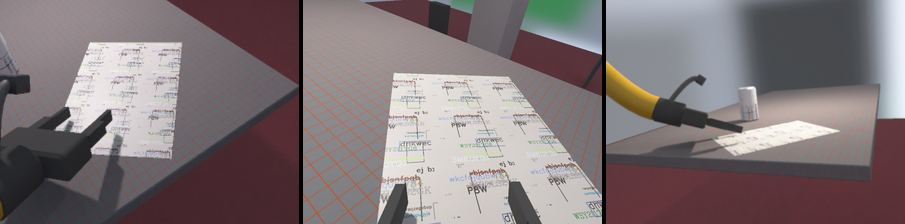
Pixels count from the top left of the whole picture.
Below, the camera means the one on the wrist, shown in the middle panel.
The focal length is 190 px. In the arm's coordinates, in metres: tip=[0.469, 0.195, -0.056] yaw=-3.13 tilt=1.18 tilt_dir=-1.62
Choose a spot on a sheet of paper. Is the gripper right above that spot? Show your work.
Sheet of paper: pixel (477, 154)
Spot straight below the gripper: (453, 205)
Offset right in the image ~ 0.028 m
Offset up in the image ~ 0.057 m
Image right, in the arm's axes = (cos(yaw), sin(yaw)) = (cos(-3.13), sin(-3.13)) = (-1.000, -0.012)
Image up, in the arm's axes = (-sin(yaw), cos(yaw)) = (0.012, -1.000)
Move = offset right * image right + offset up * image up = 0.028 * (-1.000, -0.012) + 0.057 * (0.012, -1.000) = (-0.027, -0.057) m
New position = tip + move = (0.469, 0.195) + (-0.027, -0.057) = (0.442, 0.138) m
Length of the move = sqrt((-0.027)**2 + (-0.057)**2) = 0.063 m
Lined up (within 0.02 m)? 0.063 >= 0.02, so no
